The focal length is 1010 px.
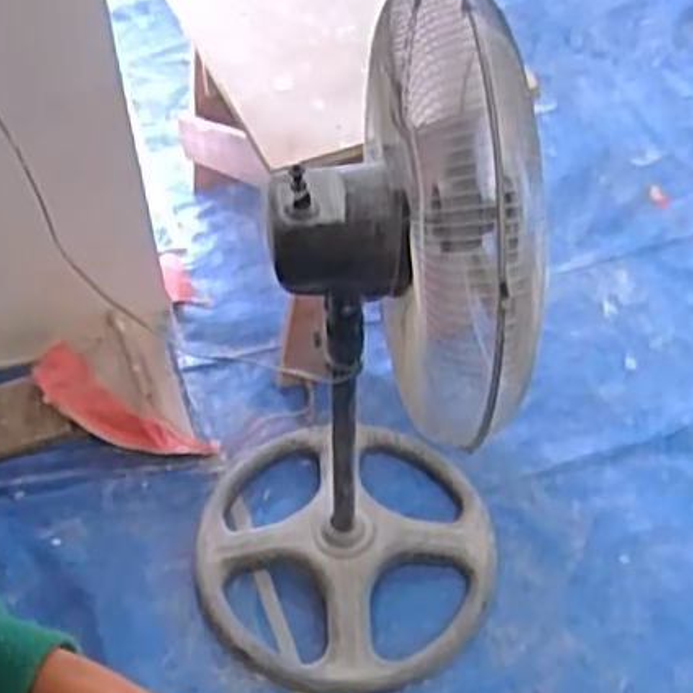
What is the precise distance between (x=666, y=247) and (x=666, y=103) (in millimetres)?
376

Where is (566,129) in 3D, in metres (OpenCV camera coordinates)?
(0.427, -0.419, 2.095)

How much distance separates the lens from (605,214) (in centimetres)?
195.5

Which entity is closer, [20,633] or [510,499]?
[20,633]

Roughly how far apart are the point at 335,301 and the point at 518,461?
0.662m

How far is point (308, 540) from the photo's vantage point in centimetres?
152.5

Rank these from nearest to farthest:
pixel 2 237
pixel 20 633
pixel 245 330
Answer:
1. pixel 20 633
2. pixel 2 237
3. pixel 245 330

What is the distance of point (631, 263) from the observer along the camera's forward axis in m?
1.890

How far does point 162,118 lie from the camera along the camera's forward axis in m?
2.089

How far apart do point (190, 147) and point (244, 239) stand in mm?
188

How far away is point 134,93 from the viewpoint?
217.0cm

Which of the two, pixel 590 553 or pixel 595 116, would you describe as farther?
pixel 595 116

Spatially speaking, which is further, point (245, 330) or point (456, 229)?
point (245, 330)

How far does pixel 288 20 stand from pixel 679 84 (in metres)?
0.945

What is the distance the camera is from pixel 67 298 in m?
1.679

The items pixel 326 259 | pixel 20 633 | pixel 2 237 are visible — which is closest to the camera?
pixel 20 633

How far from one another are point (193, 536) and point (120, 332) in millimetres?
399

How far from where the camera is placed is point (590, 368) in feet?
5.765

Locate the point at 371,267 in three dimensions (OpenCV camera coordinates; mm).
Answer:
(24, -77, 1029)

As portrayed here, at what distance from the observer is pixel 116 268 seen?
1664mm

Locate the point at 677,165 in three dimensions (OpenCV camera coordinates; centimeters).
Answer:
(61.5, -33.1, 200.5)

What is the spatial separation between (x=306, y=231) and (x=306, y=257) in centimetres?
3.3

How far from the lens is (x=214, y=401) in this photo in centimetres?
174.2
